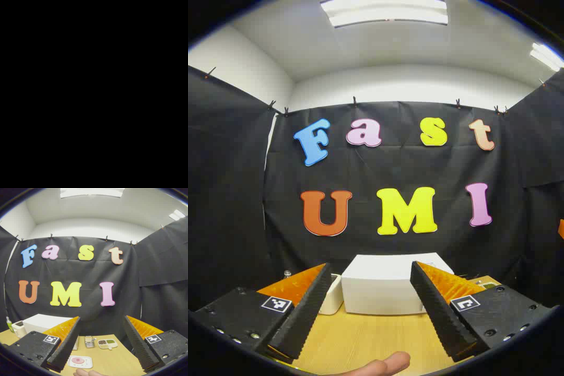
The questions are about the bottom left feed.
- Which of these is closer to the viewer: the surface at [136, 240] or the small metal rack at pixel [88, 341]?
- the small metal rack at pixel [88, 341]
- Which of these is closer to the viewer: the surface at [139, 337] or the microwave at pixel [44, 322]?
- the surface at [139, 337]
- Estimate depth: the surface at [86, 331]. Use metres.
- roughly 0.856 metres
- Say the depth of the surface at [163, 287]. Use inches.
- roughly 25.7 inches
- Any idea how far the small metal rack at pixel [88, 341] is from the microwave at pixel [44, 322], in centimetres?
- roughly 41.9 centimetres
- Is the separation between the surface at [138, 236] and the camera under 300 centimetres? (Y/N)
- Y
